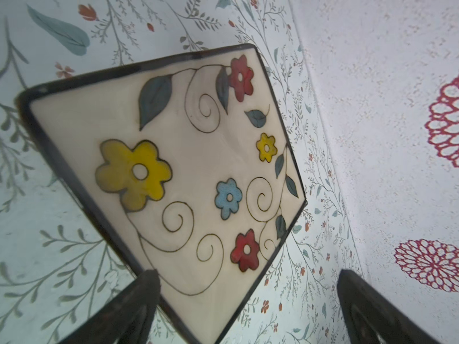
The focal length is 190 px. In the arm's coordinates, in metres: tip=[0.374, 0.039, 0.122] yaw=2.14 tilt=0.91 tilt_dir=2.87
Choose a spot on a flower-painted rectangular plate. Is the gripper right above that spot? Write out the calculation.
Flower-painted rectangular plate: pixel (160, 138)
Spot straight below the gripper: (175, 247)
Error right in the picture ≈ -0.015 m
Error up in the picture ≈ 0.079 m
Picture right, in the arm's axes = (cos(yaw), sin(yaw)) = (cos(2.14), sin(2.14)) = (-0.539, 0.842)
Picture up, in the arm's axes = (-sin(yaw), cos(yaw)) = (-0.842, -0.539)
Move = error right · picture right + error up · picture up = -0.015 · (-0.539, 0.842) + 0.079 · (-0.842, -0.539) = (-0.058, -0.055) m
Goal = tip + move = (0.374, 0.039) + (-0.058, -0.055) = (0.316, -0.016) m
Distance to move = √((-0.058)² + (-0.055)²) = 0.080 m
Lined up (within 0.02 m)? 0.080 ≥ 0.02, so no
